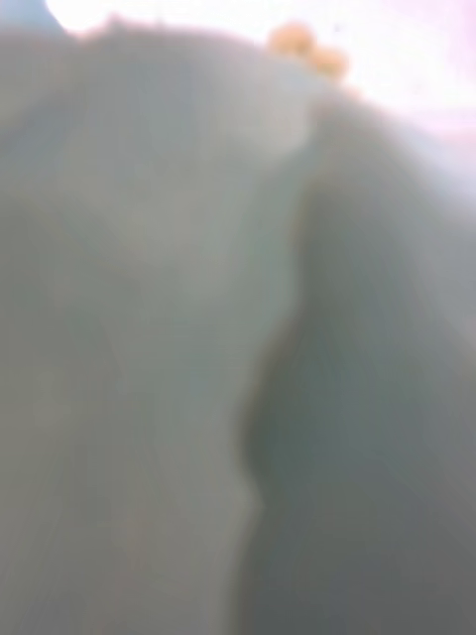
<question>What depth would a depth sensor at the camera report for point [141, 1] in centimetres? Answer in a sentence.</question>
<answer>In camera coordinates, point [141, 1] has a depth of 15.9 centimetres.</answer>
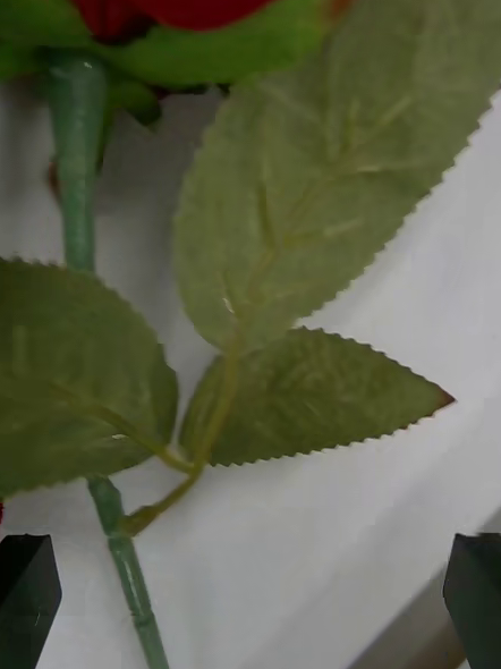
<question>What depth would a depth sensor at the camera report for point [62, 240] in centimetres? Answer in a sentence.</question>
<answer>In camera coordinates, point [62, 240] has a depth of 9.8 centimetres.</answer>
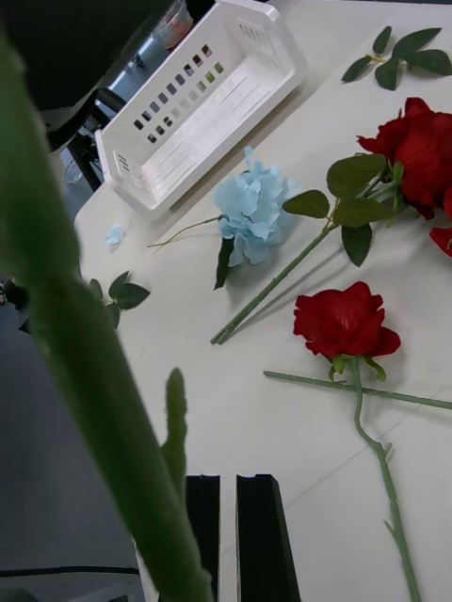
<question>What depth would a depth sensor at the camera report for point [222, 453] in centimetres? Answer in a sentence.</question>
<answer>In camera coordinates, point [222, 453] has a depth of 39.8 centimetres.</answer>
